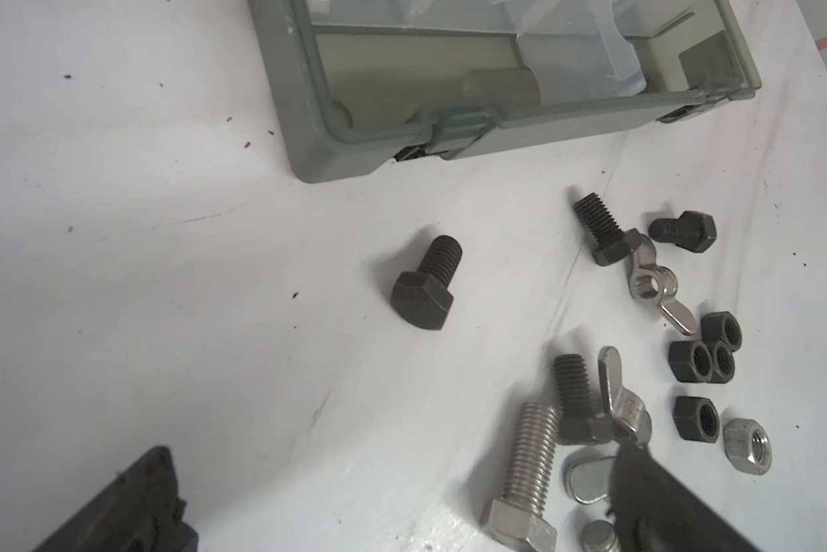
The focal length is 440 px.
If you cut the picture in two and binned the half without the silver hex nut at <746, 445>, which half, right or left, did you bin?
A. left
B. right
A. left
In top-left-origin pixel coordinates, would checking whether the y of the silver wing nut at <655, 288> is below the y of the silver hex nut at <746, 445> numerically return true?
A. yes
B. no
A. yes
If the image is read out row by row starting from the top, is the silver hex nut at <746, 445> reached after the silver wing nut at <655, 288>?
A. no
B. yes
B. yes
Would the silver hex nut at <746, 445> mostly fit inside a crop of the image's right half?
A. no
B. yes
B. yes
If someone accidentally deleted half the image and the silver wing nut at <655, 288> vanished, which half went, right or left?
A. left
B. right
B. right
